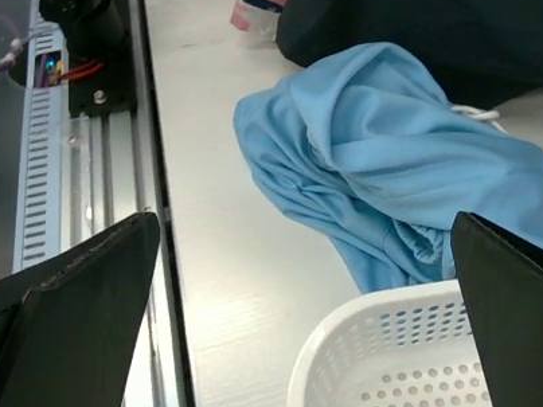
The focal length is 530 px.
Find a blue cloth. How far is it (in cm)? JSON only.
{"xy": [355, 145], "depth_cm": 37.4}
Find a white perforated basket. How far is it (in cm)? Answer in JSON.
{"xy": [389, 396], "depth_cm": 38.8}
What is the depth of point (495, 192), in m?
0.362
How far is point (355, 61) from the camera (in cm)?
38.4
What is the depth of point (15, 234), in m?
0.471
